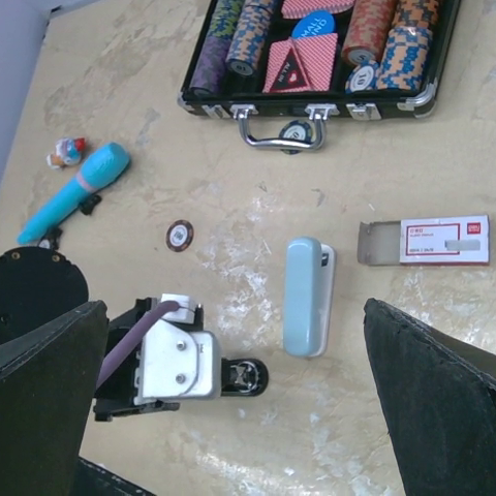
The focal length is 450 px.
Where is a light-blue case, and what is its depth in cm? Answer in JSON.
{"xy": [307, 298], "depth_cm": 38.9}
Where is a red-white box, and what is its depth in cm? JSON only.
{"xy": [441, 241], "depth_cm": 37.3}
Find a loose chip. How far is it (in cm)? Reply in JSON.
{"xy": [179, 236], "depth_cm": 54.3}
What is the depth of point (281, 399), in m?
0.426
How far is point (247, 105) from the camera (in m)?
0.489
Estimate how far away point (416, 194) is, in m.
0.404
